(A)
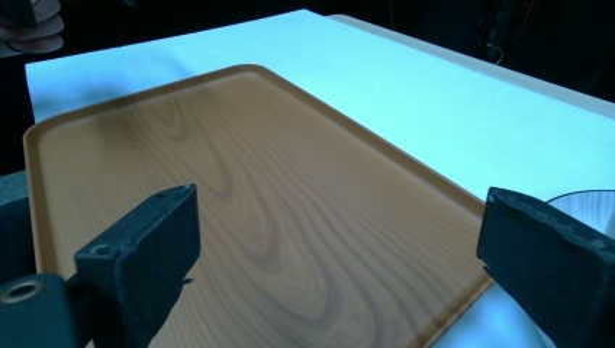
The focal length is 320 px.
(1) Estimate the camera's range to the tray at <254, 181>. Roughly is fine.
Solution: It's roughly 10 in from the lens.
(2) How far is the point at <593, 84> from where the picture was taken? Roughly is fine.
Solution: Close to 47 in.
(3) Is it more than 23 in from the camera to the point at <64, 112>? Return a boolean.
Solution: false
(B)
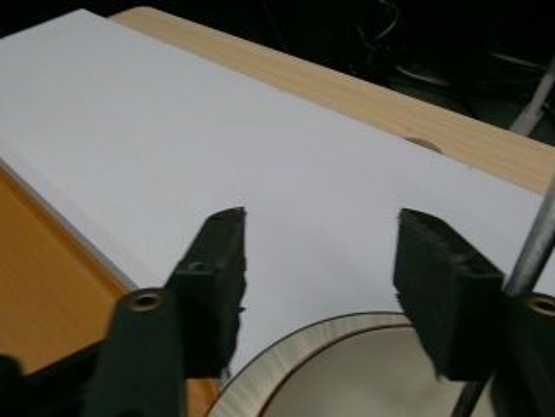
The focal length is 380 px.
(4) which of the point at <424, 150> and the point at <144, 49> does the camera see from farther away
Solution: My answer is the point at <144, 49>.
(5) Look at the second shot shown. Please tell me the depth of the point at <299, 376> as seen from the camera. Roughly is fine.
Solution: Its depth is about 5 in.
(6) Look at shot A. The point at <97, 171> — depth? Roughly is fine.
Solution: 11 in, roughly.
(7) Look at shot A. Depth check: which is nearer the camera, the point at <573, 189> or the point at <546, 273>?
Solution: The point at <546, 273> sits closer.
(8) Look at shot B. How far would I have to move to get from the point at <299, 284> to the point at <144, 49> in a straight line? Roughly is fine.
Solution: Approximately 15 in.
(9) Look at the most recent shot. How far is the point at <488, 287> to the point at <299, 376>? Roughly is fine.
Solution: Best guess: 3 in.
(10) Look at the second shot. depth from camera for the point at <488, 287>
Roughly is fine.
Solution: Maybe 3 in.
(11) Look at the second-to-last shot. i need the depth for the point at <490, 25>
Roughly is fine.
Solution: That's 57 in.
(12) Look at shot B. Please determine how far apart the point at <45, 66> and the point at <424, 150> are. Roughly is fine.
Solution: About 17 in, straight-line.
